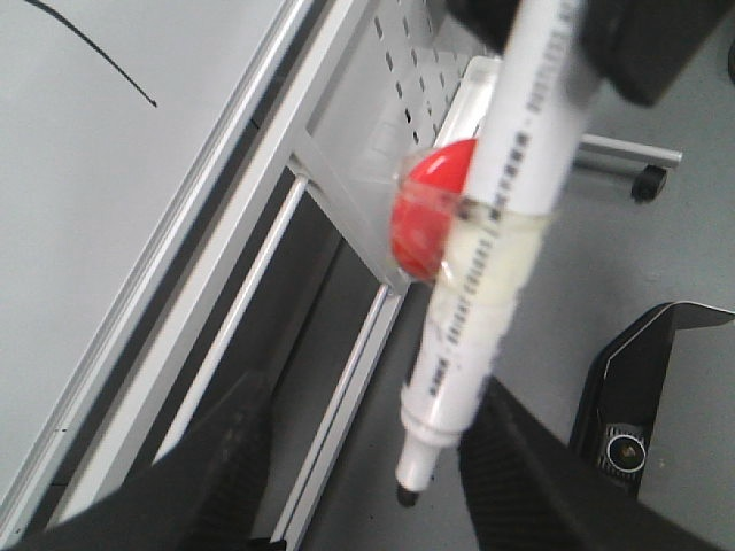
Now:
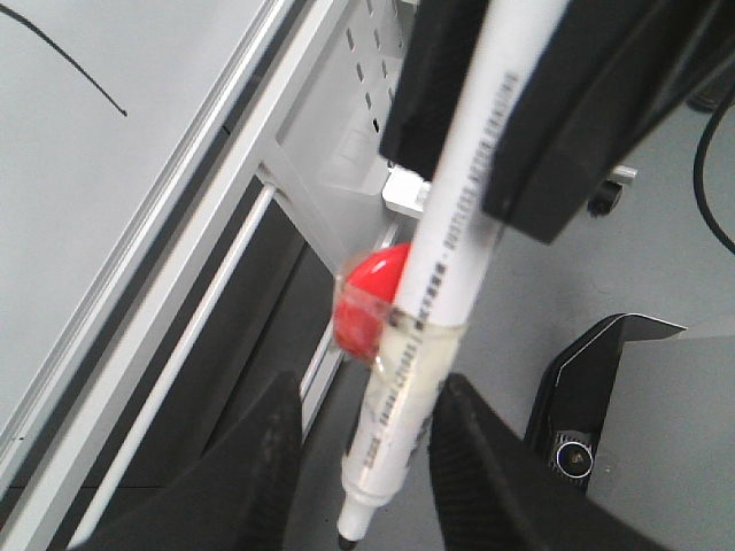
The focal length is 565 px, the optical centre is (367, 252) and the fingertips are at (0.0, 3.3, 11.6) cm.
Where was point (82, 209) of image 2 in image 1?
[115, 203]
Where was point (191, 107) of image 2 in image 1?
[217, 104]
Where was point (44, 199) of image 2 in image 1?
[77, 194]
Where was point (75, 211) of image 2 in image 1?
[108, 206]
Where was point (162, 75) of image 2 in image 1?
[190, 66]
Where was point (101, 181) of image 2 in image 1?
[133, 174]
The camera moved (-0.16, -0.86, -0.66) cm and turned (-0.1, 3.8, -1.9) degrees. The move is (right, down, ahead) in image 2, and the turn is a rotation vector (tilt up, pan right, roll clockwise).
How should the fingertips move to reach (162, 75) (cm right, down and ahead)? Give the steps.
Same point in image 1: (190, 66)
Lens distortion: small
With the camera's turn undone = (190, 66) rotated by (0.1, -3.8, 1.9) degrees = (154, 54)
Parallax in y = 54 - 75 = -21 px
Pixels from centre = 54 - 252 = -198 px
Depth = (focal length × move down - pixels from centre × move ahead) / parallax = (565 × (-0.86) - (-198) × (-0.66)) / (-21) = (-485.9 - 130.68) / (-21) = -616.58 / (-21) = 29.4 cm
Right of the camera = (x - centre x) × depth / focal length = (162 - 367) × 29.4 / 565 = -10.7 cm
Down from the camera = (y - centre y) × depth / focal length = (75 - 252) × 29.4 / 565 = -9.2 cm
From the fingertips = (right, down, depth) - fingertips = (-10.7, -9.2, 29.4) - (0.0, 3.3, 11.6) = (-10.7, -12.5, 17.8) cm
Between the fingers? no
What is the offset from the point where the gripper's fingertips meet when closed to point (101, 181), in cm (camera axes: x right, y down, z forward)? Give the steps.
Same point in image 1: (133, 174)
Lens distortion: small
With the camera's turn undone = (133, 174) rotated by (0.1, -3.8, 1.9) degrees = (91, 162)
Parallax in y = 162 - 181 = -19 px
Pixels from centre = 162 - 252 = -90 px
Depth = (focal length × move down - pixels from centre × move ahead) / parallax = (565 × (-0.86) - (-90) × (-0.66)) / (-19) = (-485.9 - 59.4) / (-19) = -545.3 / (-19) = 28.7 cm
Right of the camera = (x - centre x) × depth / focal length = (101 - 367) × 28.7 / 565 = -13.5 cm
Down from the camera = (y - centre y) × depth / focal length = (181 - 252) × 28.7 / 565 = -3.6 cm
From the fingertips = (right, down, depth) - fingertips = (-13.5, -3.6, 28.7) - (0.0, 3.3, 11.6) = (-13.5, -6.9, 17.1) cm
Between the fingers? no
